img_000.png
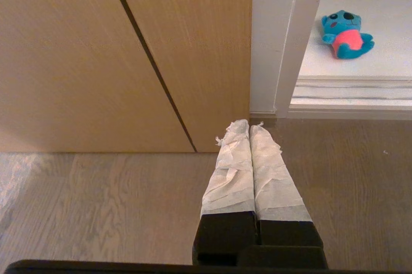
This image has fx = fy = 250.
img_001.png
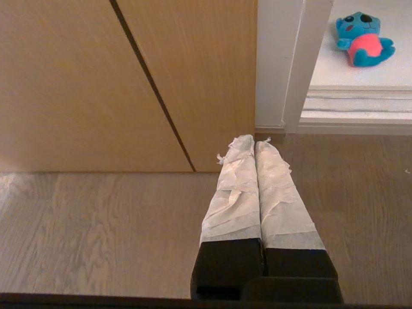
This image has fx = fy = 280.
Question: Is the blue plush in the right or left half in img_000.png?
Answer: Right.

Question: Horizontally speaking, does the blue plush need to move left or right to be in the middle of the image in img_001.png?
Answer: Left.

